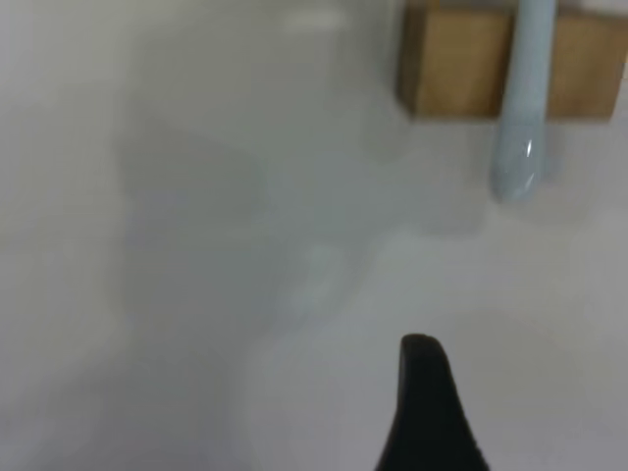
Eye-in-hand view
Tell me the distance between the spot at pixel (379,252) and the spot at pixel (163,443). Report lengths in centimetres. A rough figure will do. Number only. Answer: 13
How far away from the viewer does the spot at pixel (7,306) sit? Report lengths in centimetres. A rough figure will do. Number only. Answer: 23
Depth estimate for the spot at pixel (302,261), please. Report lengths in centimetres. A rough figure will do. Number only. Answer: 23
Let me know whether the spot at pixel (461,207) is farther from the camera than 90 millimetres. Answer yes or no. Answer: Yes
